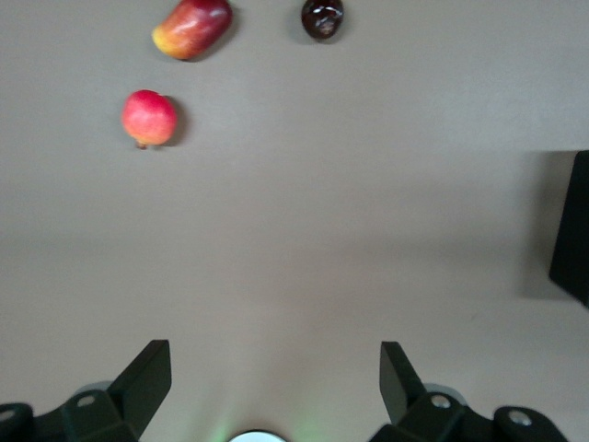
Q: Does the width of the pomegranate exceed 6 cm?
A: Yes
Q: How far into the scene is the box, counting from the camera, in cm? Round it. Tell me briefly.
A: About 55 cm.
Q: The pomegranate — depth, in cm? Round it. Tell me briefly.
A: 51 cm or so.
